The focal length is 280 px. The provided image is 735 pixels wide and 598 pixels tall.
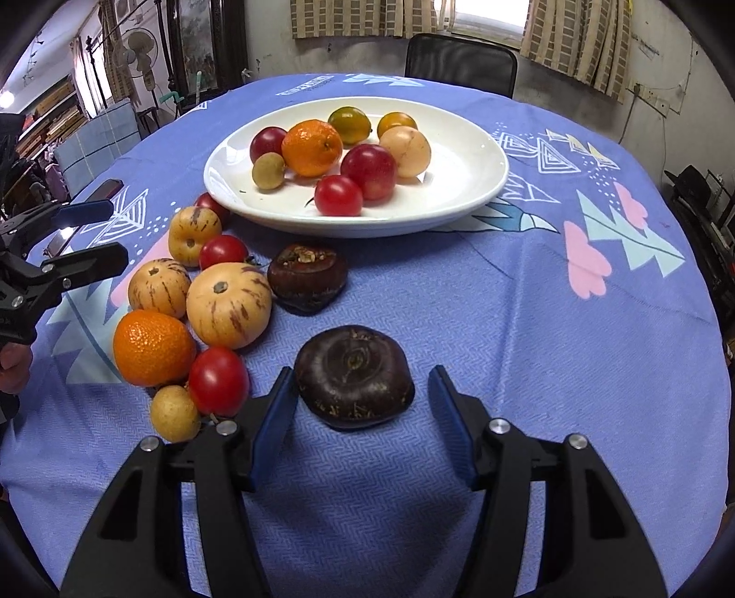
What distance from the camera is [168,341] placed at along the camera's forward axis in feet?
0.337

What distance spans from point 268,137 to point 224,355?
0.588ft

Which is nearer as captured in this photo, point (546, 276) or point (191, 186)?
point (546, 276)

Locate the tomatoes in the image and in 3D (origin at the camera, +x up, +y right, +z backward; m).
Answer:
[218,381], at (-0.033, -0.060, -0.102)

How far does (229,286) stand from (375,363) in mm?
76

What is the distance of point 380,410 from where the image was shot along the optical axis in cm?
9.7

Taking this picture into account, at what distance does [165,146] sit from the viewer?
315mm

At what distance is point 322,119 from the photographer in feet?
0.905

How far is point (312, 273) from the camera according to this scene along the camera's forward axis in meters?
0.133

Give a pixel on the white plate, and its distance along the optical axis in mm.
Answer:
[460, 184], 203 mm

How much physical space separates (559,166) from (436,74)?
0.897 meters

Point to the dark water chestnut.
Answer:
[354,375]

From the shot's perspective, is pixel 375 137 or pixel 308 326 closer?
pixel 308 326

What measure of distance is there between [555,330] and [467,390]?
0.069 metres

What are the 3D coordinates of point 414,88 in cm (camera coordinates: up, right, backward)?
(39.2, 9.3, -40.7)

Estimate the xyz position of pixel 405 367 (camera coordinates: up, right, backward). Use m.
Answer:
(-0.026, 0.016, -0.109)

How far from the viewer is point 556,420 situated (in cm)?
10.4

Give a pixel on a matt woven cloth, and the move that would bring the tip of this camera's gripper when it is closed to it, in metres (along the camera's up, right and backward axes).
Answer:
(528, 322), offset (0.025, 0.087, -0.004)

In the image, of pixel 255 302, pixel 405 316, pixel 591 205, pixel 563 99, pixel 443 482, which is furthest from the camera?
pixel 563 99

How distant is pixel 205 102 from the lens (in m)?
0.436

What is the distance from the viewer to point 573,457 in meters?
0.054
